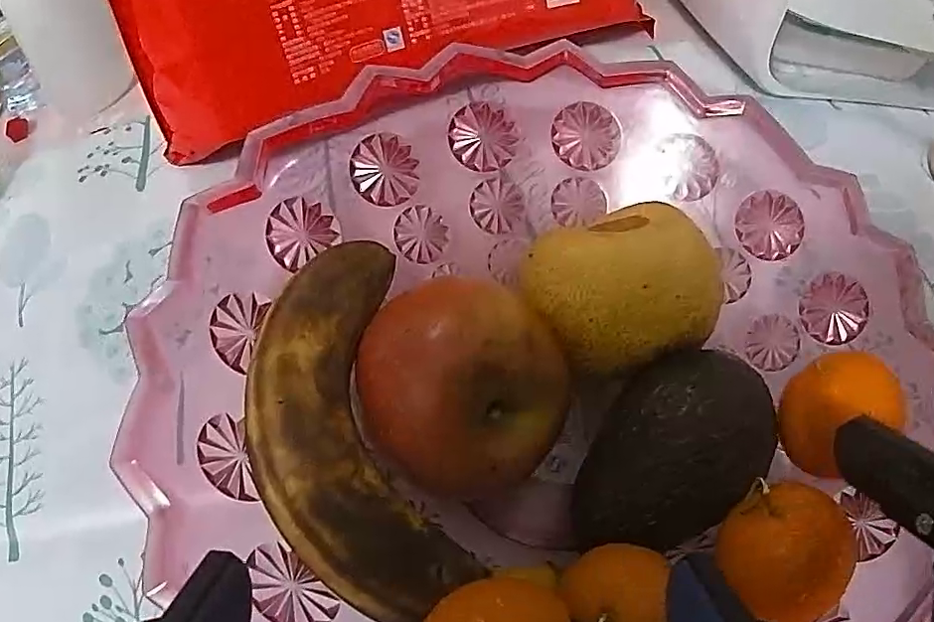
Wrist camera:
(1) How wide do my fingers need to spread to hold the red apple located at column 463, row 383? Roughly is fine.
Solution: 7 cm
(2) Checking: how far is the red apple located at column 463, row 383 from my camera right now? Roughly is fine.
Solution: 17 cm
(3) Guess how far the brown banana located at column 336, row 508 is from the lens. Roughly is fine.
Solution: 16 cm
